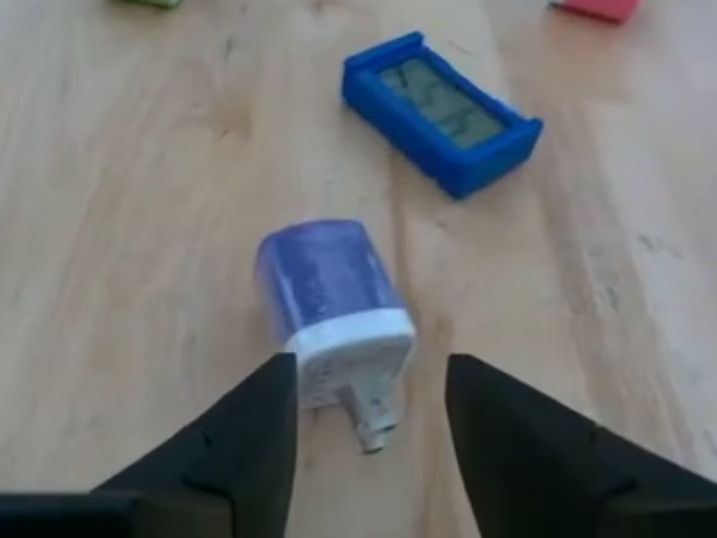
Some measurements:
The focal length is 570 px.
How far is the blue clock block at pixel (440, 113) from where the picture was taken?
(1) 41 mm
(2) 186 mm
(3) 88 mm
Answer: 2
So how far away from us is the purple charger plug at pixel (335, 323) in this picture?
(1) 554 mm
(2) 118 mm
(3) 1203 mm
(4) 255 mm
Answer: 2
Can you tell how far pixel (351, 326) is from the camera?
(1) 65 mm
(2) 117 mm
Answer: 2
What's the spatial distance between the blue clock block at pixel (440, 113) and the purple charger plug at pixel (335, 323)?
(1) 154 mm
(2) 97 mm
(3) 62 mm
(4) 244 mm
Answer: 2
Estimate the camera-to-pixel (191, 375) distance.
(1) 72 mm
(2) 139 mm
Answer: 2
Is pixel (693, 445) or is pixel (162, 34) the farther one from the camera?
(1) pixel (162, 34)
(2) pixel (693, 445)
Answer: 1
